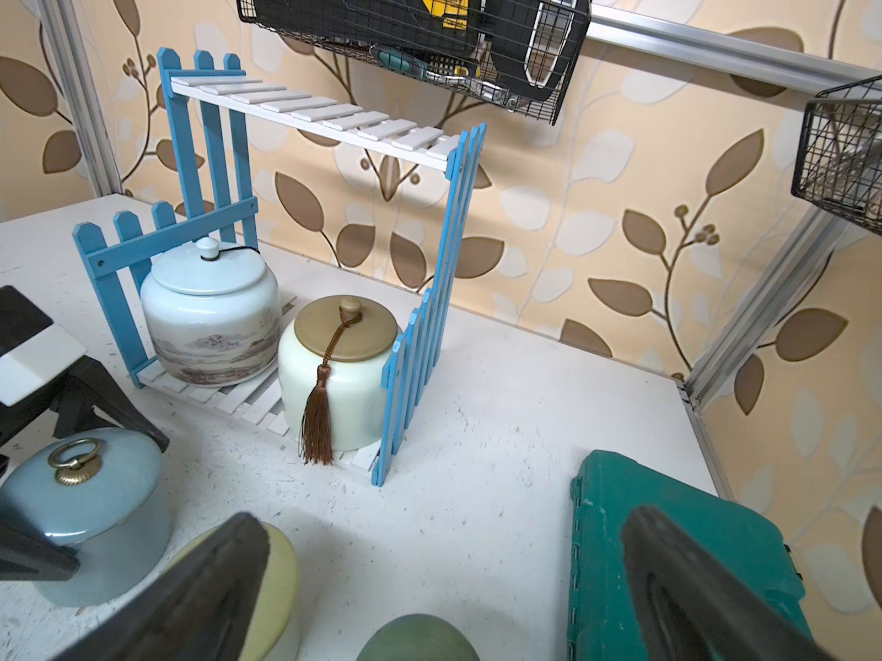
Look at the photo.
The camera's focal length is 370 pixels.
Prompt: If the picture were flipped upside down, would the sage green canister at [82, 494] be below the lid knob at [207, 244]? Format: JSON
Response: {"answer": "no"}

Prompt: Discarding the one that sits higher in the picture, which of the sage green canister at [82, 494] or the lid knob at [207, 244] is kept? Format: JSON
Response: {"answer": "the sage green canister"}

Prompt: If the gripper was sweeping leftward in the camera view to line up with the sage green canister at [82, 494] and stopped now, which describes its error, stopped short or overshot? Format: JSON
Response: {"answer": "stopped short"}

